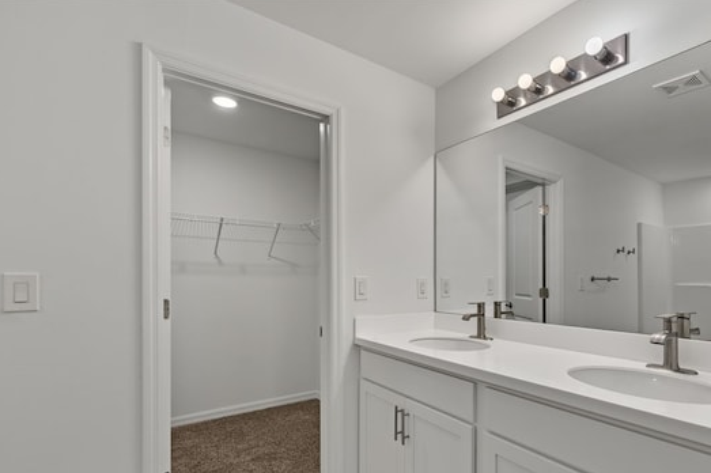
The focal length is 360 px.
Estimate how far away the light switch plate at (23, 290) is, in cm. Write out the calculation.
Opposite edges: (20, 272), (20, 312)
Actual span: about 12.8 cm
Span in pixels = 312 - 272 = 40 px
Depth = focal length * actual span / span in pixels = 360 * 12.8 / 40 = 115.2 cm
